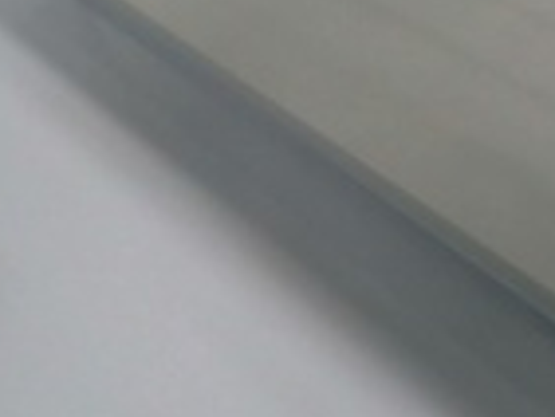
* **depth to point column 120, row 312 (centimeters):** 28
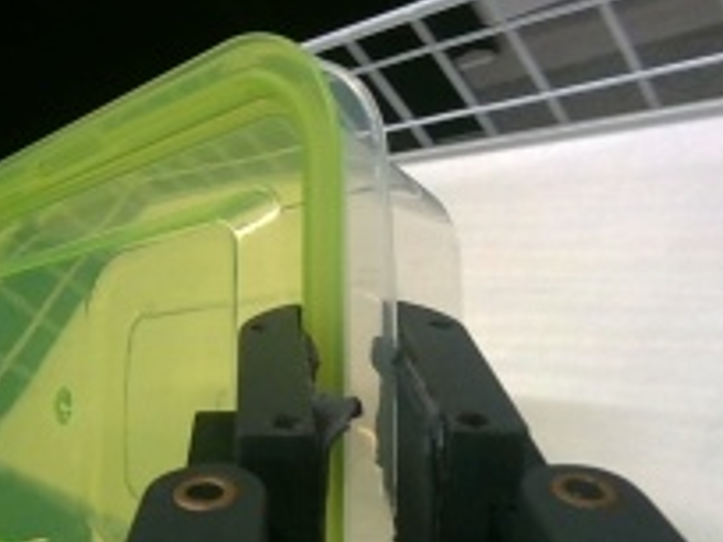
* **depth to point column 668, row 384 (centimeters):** 16
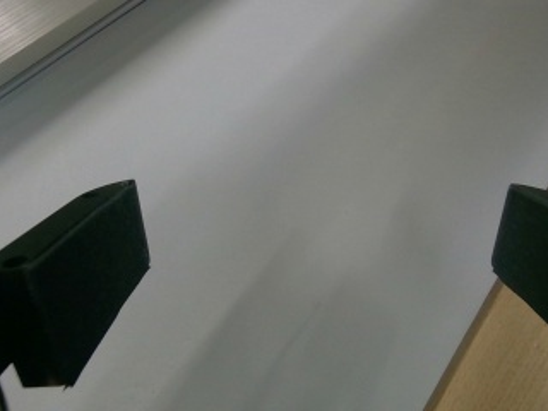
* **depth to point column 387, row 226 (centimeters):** 14
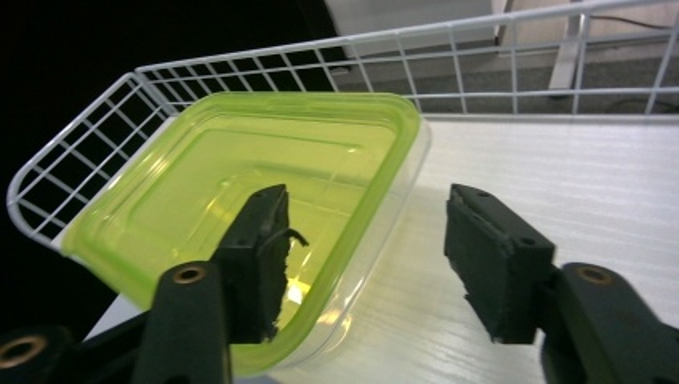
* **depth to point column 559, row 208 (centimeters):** 14
